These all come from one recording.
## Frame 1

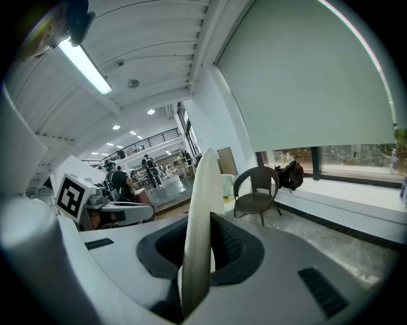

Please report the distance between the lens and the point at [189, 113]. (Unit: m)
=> 3.43 m
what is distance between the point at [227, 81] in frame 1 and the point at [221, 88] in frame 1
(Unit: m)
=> 0.23 m
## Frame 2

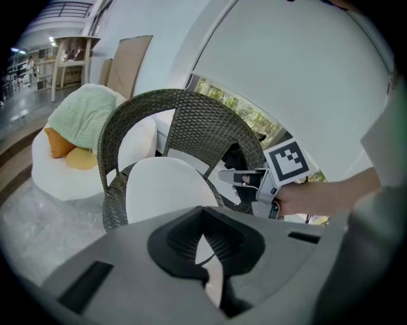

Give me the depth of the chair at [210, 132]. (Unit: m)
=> 0.41 m
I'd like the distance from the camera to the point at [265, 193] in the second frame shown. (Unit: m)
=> 0.14 m
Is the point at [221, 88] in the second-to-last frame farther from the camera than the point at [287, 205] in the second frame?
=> yep
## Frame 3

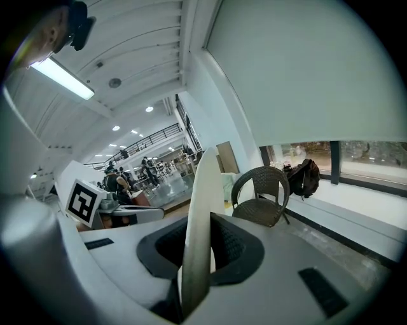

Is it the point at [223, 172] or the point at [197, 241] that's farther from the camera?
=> the point at [223, 172]
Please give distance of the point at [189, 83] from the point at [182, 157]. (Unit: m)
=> 2.75 m
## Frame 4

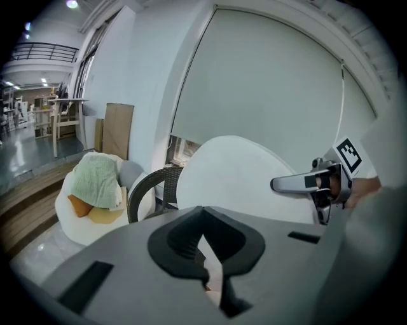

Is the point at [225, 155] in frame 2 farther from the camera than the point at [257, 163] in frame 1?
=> nope
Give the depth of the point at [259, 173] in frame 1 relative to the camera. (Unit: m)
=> 1.10 m
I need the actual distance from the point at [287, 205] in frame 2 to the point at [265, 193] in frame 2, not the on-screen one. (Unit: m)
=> 0.06 m
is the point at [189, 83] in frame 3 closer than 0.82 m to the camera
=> nope
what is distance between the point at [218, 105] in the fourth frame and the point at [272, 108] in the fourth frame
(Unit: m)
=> 0.49 m
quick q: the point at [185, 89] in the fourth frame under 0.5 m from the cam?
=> nope
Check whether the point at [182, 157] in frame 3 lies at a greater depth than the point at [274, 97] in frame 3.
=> yep
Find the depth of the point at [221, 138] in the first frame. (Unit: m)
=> 2.02 m
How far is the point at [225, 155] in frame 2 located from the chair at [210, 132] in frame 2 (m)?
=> 0.18 m
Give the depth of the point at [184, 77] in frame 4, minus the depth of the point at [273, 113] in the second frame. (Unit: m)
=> 0.22 m
